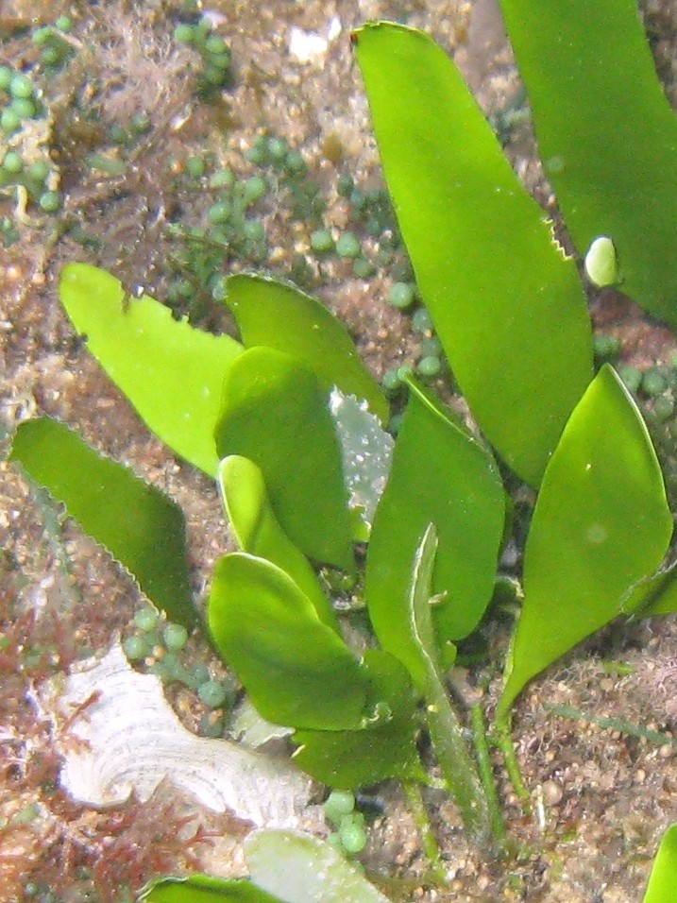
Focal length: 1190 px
the green algae blade at 476,249 how wide
[cm] Format: JSON -> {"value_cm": 1.7}
